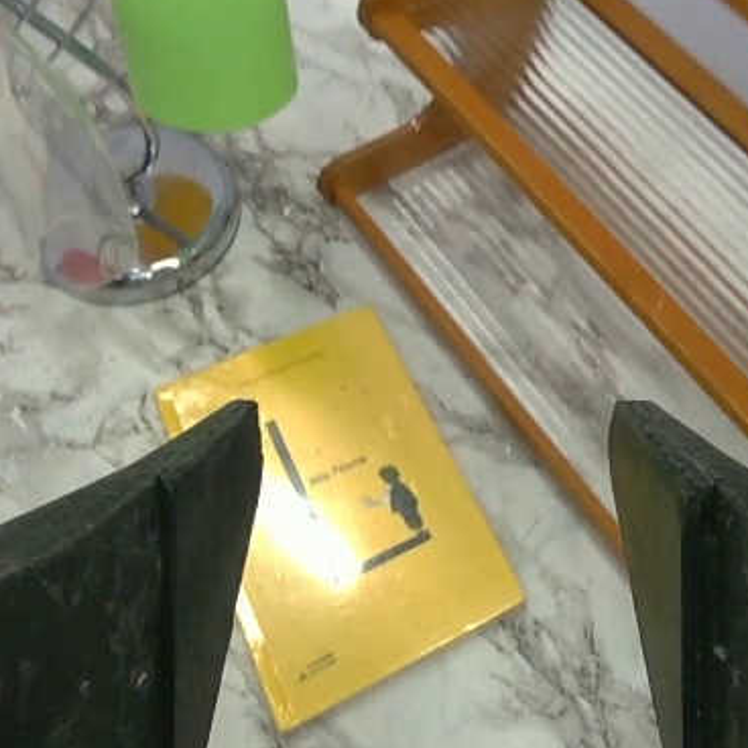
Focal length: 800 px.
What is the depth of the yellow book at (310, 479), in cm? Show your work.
Physical size ≈ 21.3 cm
Endpoints: (247, 352), (403, 664)
Apparent size = sqrt((403 - 247)^2 + (664 - 352)^2) = 349 px
Distance = focal length * physical size / apparent size = 800 * 21.3 / 349 = 48.8 cm
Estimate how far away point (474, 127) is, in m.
0.432
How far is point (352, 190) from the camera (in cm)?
58.6
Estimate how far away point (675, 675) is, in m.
0.106
